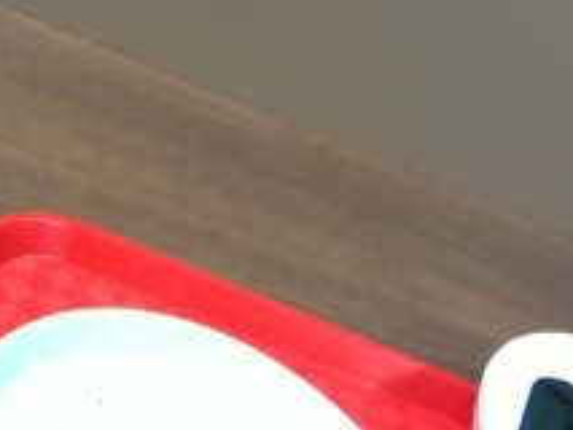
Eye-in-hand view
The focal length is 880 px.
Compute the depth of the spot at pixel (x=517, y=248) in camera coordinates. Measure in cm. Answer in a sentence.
The camera is separated from the spot at pixel (x=517, y=248) by 64.7 cm.
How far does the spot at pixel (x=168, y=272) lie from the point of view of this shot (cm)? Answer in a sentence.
In this image, the depth of the spot at pixel (x=168, y=272) is roughly 40.0 cm.
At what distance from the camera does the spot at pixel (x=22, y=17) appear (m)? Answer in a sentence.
From the lens, the spot at pixel (x=22, y=17) is about 0.570 m away.
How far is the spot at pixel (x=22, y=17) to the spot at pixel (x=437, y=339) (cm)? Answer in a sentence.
A straight line from the spot at pixel (x=22, y=17) to the spot at pixel (x=437, y=339) would be 33.1 cm long.
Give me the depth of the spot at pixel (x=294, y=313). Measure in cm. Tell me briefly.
The spot at pixel (x=294, y=313) sits 41.9 cm from the camera.
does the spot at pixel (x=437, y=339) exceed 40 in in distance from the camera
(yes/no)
No.
